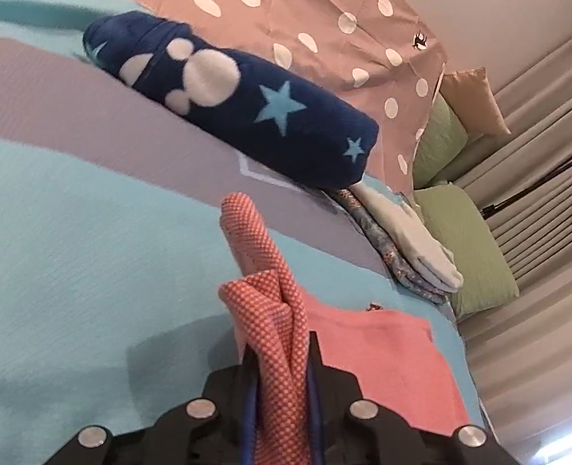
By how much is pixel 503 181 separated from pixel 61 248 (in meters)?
1.667

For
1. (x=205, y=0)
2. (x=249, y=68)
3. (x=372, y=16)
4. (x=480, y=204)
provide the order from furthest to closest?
1. (x=480, y=204)
2. (x=372, y=16)
3. (x=205, y=0)
4. (x=249, y=68)

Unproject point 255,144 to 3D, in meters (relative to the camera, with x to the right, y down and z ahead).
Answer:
(-0.032, -0.092, 0.362)

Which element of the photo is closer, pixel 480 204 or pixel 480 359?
pixel 480 359

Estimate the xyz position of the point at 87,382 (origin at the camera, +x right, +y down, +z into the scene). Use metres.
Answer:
(-0.082, 0.061, 0.120)

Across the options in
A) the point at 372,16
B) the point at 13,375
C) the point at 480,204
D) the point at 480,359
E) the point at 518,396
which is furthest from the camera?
the point at 480,204

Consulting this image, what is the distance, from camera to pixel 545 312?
109.8 centimetres

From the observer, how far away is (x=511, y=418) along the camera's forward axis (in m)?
1.065

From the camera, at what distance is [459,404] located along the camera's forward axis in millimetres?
349

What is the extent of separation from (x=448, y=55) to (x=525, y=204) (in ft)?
2.313

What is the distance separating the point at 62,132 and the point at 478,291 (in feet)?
4.016

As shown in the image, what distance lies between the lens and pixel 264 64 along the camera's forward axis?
36.3 centimetres

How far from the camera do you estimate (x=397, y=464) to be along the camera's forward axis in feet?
0.189

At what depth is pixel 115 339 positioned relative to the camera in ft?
0.461

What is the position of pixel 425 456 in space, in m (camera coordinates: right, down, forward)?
(0.032, 0.050, 0.064)

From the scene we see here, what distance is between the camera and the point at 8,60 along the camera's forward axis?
19.6 cm

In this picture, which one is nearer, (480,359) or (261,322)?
(261,322)

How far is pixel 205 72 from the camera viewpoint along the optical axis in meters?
0.330

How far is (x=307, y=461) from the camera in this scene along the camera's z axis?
0.280ft

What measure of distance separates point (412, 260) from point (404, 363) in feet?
0.447

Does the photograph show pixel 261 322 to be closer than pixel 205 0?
Yes

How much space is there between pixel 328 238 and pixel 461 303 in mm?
937

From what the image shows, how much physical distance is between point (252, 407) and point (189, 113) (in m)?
0.319
